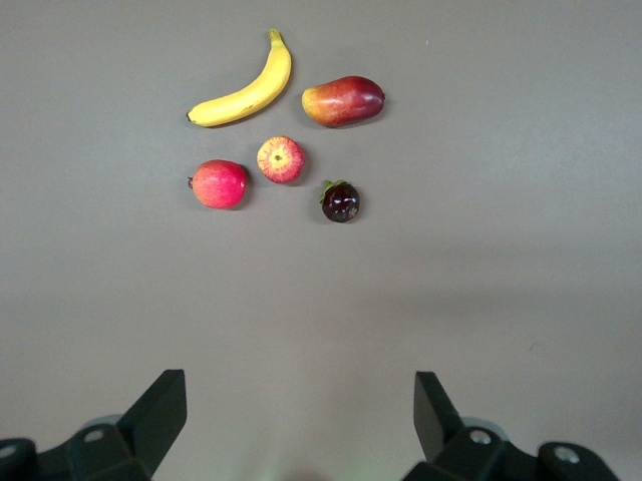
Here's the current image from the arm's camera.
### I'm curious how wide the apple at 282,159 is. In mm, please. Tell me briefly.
The real-world width of the apple at 282,159 is close to 68 mm.

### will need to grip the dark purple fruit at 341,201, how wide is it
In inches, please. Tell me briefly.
Side to side, the width of the dark purple fruit at 341,201 is about 2.3 in.

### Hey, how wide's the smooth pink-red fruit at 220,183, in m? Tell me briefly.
To grasp the smooth pink-red fruit at 220,183, the gripper must open about 0.084 m.

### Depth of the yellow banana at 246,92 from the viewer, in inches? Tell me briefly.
The estimated depth of the yellow banana at 246,92 from the camera is 22.8 in.

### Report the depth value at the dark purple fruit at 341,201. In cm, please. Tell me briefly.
The camera sees the dark purple fruit at 341,201 at a depth of 58.3 cm.

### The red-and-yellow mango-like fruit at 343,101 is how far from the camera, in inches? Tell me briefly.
The estimated depth of the red-and-yellow mango-like fruit at 343,101 from the camera is 22.0 in.

